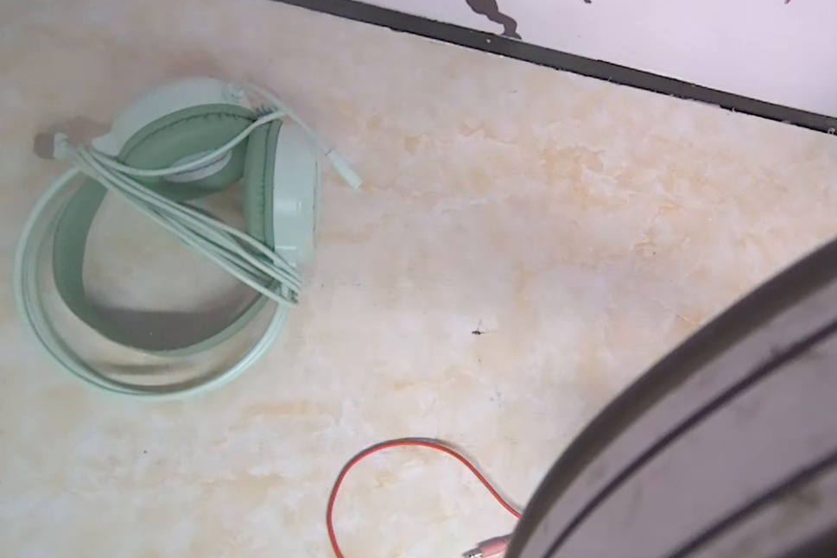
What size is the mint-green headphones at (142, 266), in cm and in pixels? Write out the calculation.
True size ≈ 22.5 cm
Edges: (83, 379), (239, 85)
Size in pixels = √((239 − 83)² + (379 − 85)²) = 333 px
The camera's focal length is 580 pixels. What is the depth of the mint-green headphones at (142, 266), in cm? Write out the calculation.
Depth = focal length × true size / size in pixels = 580 × 22.5 / 333 = 39.2 cm
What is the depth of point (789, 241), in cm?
72.1
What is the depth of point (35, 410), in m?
0.399
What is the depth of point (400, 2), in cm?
60.1
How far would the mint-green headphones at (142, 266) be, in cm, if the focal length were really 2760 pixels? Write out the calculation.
Depth = focal length × true size / size in pixels = 2760 × 22.5 / 333 = 186.5 cm
